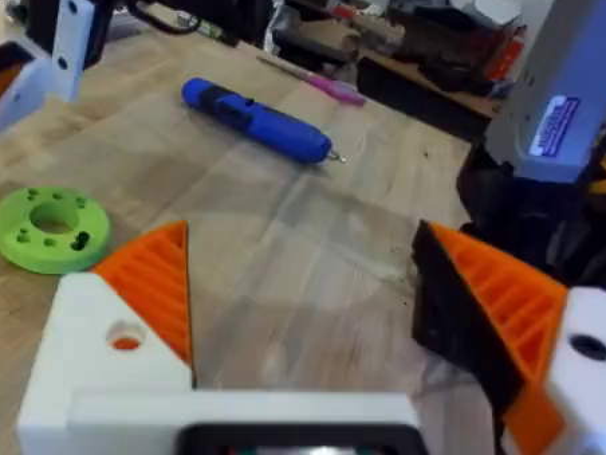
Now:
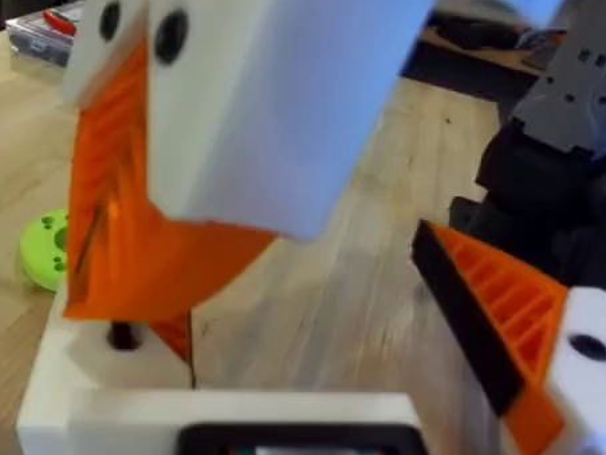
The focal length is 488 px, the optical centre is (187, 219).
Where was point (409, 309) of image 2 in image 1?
[378, 327]
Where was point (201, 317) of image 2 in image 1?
hidden
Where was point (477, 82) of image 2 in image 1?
[451, 122]
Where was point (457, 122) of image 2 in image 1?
[434, 157]
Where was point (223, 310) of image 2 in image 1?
[199, 307]
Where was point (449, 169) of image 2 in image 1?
[424, 200]
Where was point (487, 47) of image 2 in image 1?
[464, 91]
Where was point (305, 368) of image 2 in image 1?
[275, 373]
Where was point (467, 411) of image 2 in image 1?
[425, 431]
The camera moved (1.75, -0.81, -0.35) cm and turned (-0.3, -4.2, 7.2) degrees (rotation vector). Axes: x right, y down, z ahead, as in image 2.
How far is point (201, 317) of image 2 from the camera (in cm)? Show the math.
Same point in image 1: hidden, so can't triangulate
Estimated depth ~ 37.2 cm
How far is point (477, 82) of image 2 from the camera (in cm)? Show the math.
Same point in image 1: (451, 122)
Lens distortion: small
With the camera's turn undone = (451, 122) rotated by (0.3, 4.2, -7.2) degrees = (484, 79)
Shift in x = 484 - 477 = 7 px, too small to triangulate
Estimated depth ~ 168.6 cm
